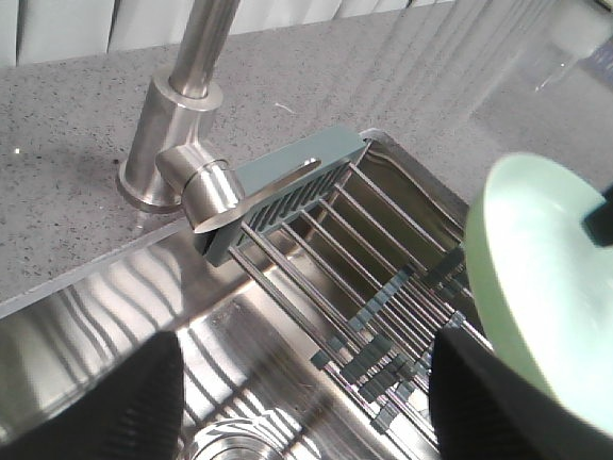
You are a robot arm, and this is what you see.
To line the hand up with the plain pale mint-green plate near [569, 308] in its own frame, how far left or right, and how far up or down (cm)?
right 15.1 centimetres, then down 8.0 centimetres
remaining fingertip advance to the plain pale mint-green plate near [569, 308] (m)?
0.162 metres
